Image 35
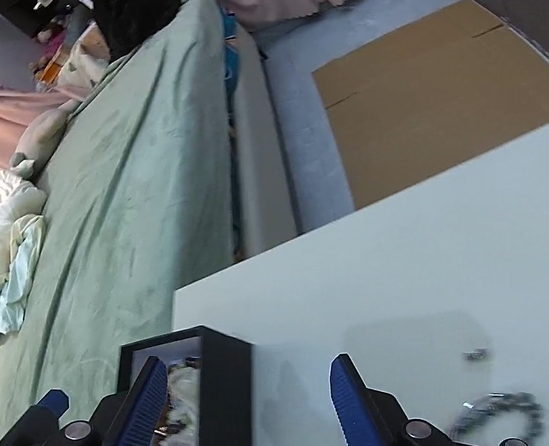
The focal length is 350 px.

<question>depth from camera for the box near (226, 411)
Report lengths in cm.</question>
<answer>21.6 cm</answer>
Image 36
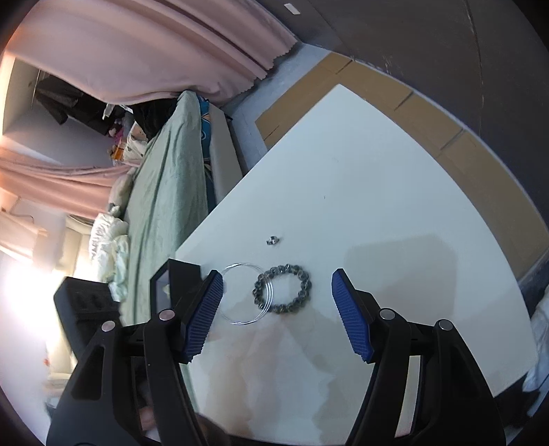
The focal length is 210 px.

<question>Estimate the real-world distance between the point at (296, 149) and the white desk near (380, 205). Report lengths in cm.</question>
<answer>13.7 cm</answer>
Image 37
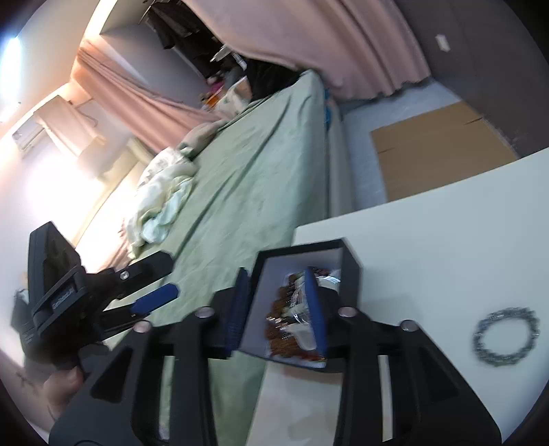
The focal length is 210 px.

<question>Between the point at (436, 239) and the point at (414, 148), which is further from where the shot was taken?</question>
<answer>the point at (414, 148)</answer>
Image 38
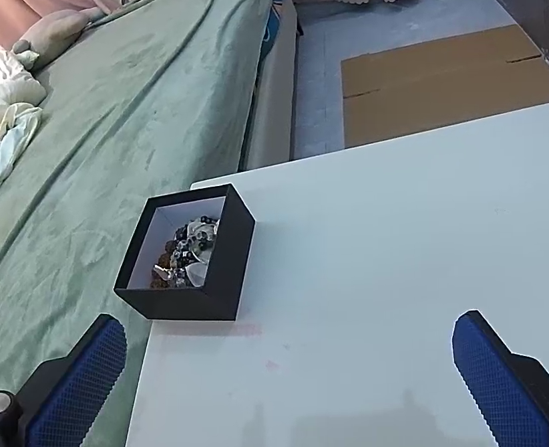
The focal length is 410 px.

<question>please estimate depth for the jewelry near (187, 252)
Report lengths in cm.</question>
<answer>38.5 cm</answer>
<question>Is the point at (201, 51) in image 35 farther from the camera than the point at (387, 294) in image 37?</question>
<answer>yes</answer>
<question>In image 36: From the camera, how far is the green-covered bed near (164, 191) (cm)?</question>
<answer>66.7 cm</answer>
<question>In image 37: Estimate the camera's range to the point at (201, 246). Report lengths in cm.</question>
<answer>48.8 cm</answer>
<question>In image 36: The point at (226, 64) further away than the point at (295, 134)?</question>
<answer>yes</answer>
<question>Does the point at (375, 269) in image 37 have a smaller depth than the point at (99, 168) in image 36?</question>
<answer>yes</answer>
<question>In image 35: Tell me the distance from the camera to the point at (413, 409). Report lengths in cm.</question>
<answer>17.9 cm</answer>
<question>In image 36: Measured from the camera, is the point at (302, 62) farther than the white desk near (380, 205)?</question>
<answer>yes</answer>
